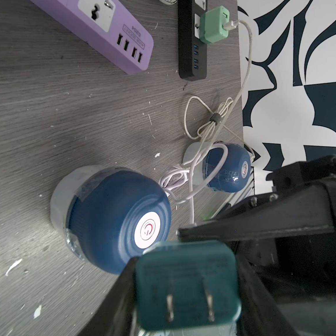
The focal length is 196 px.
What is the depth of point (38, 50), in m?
0.19
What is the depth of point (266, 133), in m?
0.66
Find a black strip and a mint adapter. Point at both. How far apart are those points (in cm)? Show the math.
Black strip: pixel (191, 48), depth ≈ 33.4 cm
Mint adapter: pixel (213, 24), depth ≈ 34.7 cm
Gap in the image plane ≈ 6.0 cm
Depth gap = 34.7 - 33.4 = 1.3 cm
Distance = sqrt(gap in the image plane^2 + depth gap^2) = sqrt(6.0^2 + 1.3^2) = 6.1 cm
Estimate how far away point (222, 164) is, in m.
0.32
